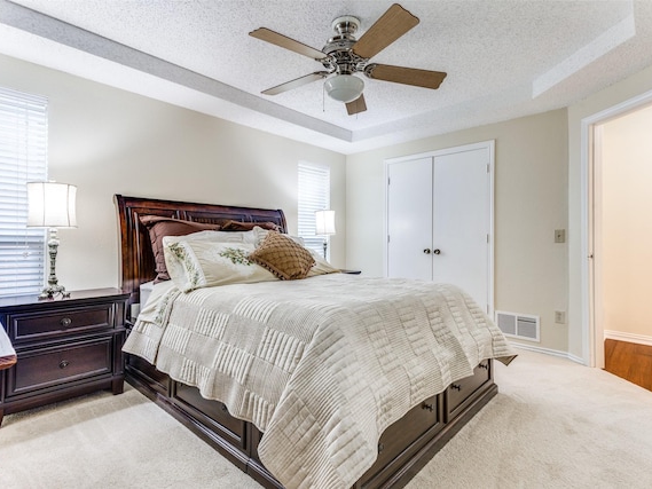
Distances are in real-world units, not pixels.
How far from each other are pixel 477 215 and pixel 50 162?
4.01 m

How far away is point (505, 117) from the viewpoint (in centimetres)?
365

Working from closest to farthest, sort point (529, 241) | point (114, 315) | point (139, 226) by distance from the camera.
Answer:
point (114, 315), point (139, 226), point (529, 241)

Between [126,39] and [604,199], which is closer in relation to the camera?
[126,39]

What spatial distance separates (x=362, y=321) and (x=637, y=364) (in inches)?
126

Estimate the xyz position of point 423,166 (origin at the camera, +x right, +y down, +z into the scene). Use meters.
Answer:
(1.23, -0.98, 4.40)

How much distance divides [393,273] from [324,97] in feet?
7.86

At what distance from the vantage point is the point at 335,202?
5.12 meters

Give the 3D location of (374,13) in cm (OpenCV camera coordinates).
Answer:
(31, -147, 222)

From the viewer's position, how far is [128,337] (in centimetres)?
251

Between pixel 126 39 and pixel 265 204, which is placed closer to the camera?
pixel 126 39

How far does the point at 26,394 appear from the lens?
221cm

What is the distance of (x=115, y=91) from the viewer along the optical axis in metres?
3.02

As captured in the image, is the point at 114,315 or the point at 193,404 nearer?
the point at 193,404

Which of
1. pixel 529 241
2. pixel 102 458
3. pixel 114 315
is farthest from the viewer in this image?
pixel 529 241

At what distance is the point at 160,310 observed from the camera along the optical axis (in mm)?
2314

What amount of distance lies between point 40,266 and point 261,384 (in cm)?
222

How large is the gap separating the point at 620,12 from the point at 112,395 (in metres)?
4.26

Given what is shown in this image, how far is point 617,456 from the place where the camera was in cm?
179

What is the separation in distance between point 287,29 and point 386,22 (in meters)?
0.92

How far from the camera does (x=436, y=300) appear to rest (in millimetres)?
2084

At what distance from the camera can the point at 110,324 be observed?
8.34ft

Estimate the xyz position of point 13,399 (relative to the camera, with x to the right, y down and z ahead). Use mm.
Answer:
(-1886, 933, 2159)
